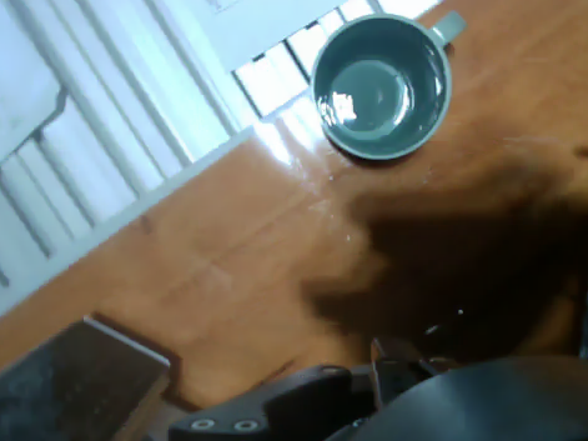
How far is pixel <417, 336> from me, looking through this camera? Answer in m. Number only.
0.443

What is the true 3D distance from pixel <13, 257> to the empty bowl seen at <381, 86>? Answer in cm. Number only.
32.2

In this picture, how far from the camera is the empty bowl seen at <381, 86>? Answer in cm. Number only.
42.6

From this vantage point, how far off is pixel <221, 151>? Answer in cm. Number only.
44.2

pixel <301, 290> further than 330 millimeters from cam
yes

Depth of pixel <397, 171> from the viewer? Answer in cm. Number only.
43.5

